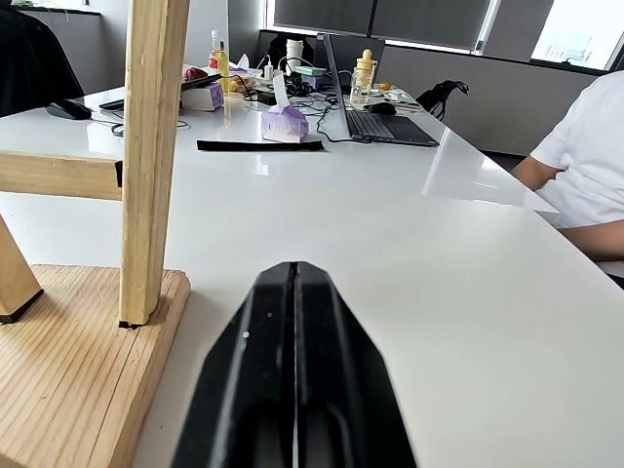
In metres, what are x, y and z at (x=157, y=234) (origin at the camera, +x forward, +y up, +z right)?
(0.193, 0.012, -0.094)

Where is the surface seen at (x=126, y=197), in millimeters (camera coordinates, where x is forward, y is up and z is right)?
(175, 32, -103)

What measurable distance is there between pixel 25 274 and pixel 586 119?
3.731 feet

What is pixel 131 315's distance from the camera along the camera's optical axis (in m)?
0.203

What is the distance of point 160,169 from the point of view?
0.579ft

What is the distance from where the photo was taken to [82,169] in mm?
178

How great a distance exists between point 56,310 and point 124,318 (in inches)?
2.19

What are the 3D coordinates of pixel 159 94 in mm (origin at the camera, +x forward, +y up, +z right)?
(154, 82, -74)

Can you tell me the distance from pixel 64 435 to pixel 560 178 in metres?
1.149

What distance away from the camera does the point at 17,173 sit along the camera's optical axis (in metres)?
0.175

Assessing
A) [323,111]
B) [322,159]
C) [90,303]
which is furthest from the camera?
[323,111]

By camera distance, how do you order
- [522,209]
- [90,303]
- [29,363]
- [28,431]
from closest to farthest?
[28,431], [29,363], [90,303], [522,209]

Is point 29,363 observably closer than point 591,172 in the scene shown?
Yes

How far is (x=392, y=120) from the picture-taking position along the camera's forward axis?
99.0cm

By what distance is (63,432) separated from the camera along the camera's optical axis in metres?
0.151

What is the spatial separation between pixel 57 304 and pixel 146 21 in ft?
0.646

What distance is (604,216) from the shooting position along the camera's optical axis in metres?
0.735

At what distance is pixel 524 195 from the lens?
1.935 ft

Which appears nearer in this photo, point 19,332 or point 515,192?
point 19,332

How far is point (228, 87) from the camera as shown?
1067 mm

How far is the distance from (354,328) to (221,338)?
0.030 m

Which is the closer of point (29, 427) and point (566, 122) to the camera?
point (29, 427)

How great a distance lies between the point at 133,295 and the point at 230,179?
351 mm
